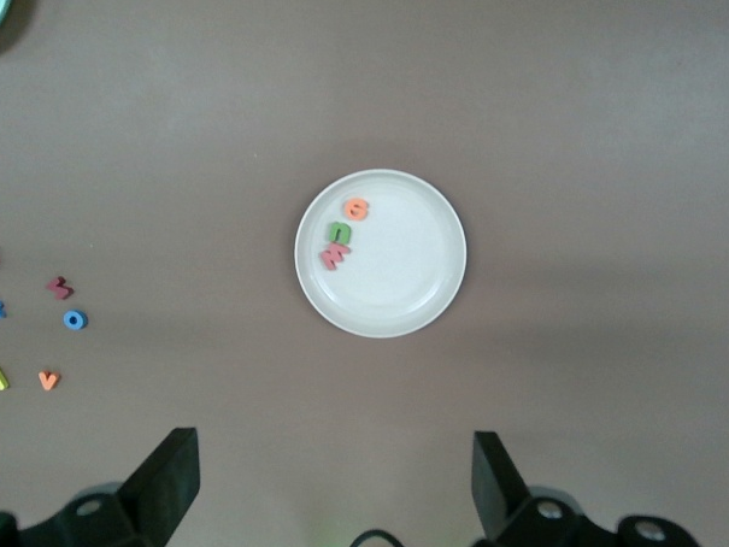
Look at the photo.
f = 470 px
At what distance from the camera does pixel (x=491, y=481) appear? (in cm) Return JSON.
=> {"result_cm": 12.4}
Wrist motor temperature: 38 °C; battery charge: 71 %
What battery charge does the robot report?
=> 71 %
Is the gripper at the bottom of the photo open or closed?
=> Open
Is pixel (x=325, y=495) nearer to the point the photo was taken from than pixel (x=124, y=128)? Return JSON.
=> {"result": false}
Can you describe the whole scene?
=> A round white plate sits on a plain grayish-brown surface with three colorful letter-shaped pieces on it. More small colorful pieces are scattered on the surface to the left. Two dark gripper fingers reach in from the bottom corners.
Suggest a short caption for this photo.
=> Colorful letters on and around a plate
